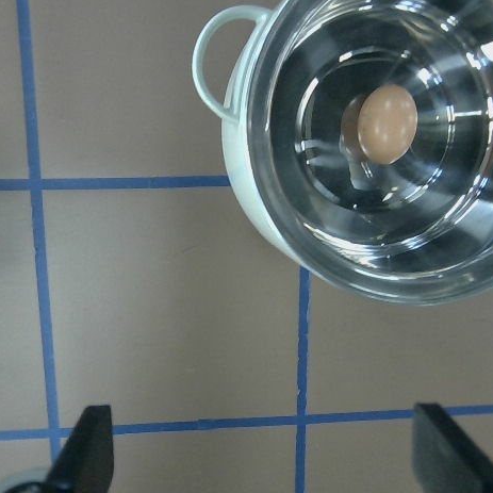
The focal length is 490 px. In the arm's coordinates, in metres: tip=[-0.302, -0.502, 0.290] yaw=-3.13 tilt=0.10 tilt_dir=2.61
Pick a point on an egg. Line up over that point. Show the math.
Egg: pixel (387, 117)
Going straight down, the gripper lands at: (207, 251)
Gap right in the image ≈ 0.131 m
Gap up in the image ≈ 0.113 m
Image right, in the arm's axes = (cos(yaw), sin(yaw)) = (cos(-3.13), sin(-3.13)) = (-1.000, -0.012)
Image up, in the arm's axes = (-sin(yaw), cos(yaw)) = (0.012, -1.000)
Move = gap right × image right + gap up × image up = 0.131 × (-1.000, -0.012) + 0.113 × (0.012, -1.000) = (-0.130, -0.115) m
Goal = tip + move = (-0.302, -0.502) + (-0.130, -0.115) = (-0.432, -0.617) m
Distance to move = √((-0.130)² + (-0.115)²) = 0.174 m
Lined up before the move (within 0.02 m)? 0.174 ≥ 0.02, so no
